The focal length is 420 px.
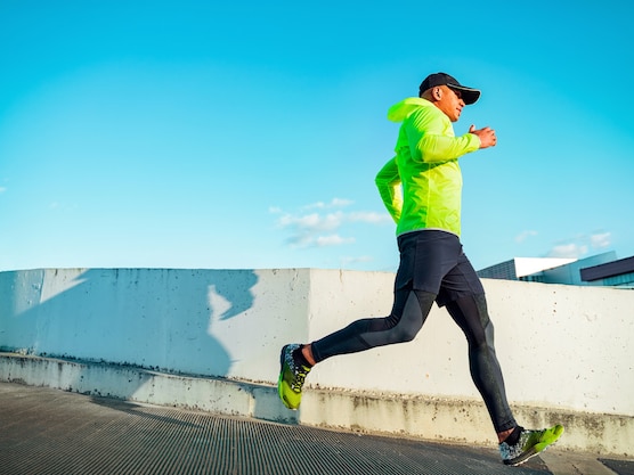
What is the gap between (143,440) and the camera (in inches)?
99.0

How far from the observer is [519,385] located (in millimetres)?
3827

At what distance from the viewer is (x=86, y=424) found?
9.40ft

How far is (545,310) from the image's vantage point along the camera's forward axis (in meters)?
4.01

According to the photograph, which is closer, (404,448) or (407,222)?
(407,222)

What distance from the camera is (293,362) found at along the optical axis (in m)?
2.43

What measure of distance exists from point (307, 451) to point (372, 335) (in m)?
0.93

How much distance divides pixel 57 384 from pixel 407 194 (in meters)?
4.14

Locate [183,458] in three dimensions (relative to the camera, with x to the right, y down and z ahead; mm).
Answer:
(-693, 1149, 2198)

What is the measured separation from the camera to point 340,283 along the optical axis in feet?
12.8

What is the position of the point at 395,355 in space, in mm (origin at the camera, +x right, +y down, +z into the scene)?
(705, 1065, 3744)

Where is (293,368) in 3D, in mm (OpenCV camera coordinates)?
(-132, 757, 2423)

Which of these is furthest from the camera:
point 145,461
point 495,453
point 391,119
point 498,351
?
point 498,351

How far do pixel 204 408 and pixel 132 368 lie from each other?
3.34 feet

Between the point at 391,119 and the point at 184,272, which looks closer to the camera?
the point at 391,119

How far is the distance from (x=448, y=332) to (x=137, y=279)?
3240 millimetres

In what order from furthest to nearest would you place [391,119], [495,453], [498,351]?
[498,351] → [495,453] → [391,119]

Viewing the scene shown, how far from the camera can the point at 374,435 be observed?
11.0 feet

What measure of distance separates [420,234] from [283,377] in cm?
115

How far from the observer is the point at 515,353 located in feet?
12.7

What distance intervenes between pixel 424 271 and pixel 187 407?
8.65 ft

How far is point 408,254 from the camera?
2.33 meters

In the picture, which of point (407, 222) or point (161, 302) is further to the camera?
point (161, 302)
